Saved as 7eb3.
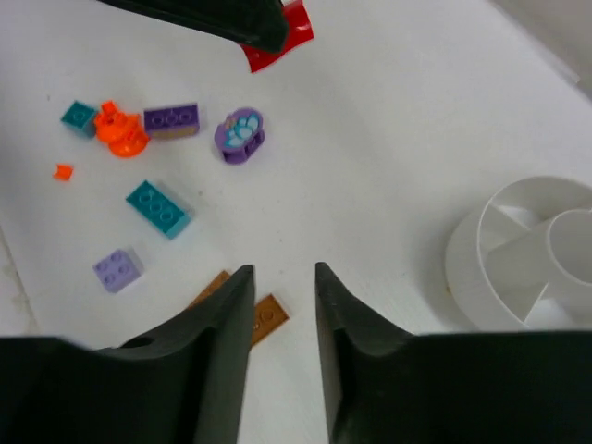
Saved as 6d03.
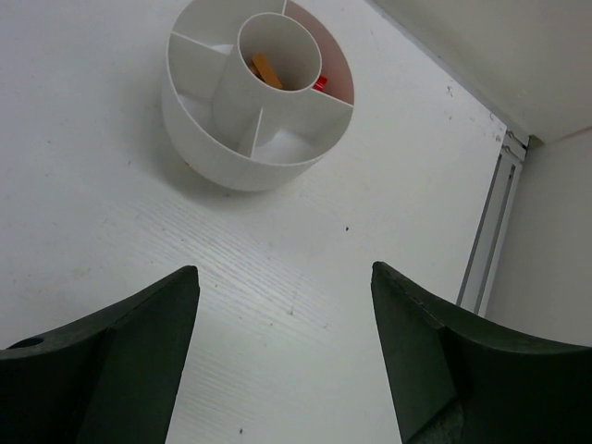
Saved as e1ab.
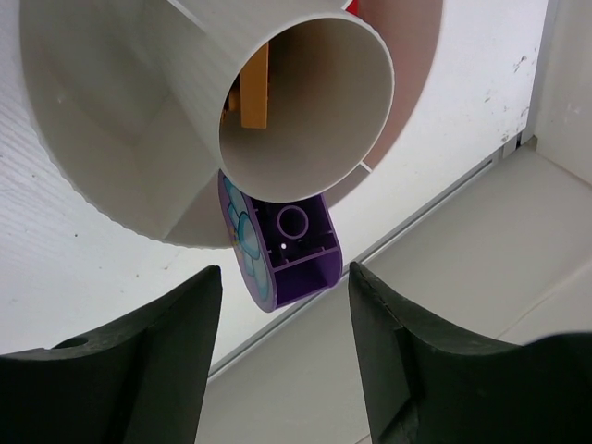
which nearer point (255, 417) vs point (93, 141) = point (93, 141)
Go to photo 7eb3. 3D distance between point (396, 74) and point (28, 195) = 18.5 inches
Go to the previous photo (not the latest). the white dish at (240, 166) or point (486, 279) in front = the white dish at (240, 166)
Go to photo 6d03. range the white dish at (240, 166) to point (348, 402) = 9.5 inches
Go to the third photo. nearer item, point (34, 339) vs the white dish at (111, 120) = the white dish at (111, 120)
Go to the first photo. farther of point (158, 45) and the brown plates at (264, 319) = point (158, 45)
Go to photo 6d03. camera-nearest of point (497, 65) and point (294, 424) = point (294, 424)
